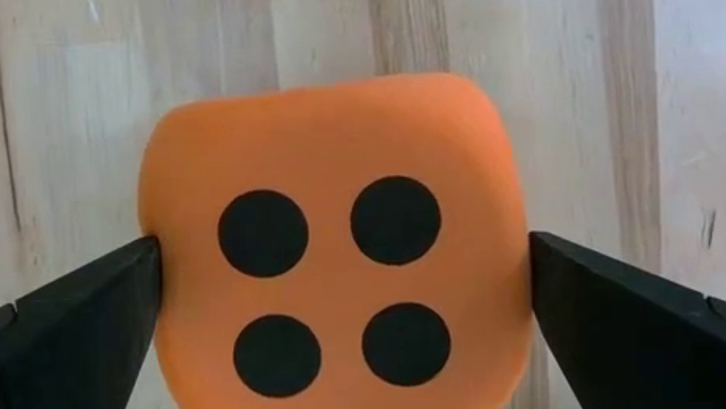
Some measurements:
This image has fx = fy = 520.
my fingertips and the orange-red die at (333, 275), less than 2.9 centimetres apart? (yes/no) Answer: yes
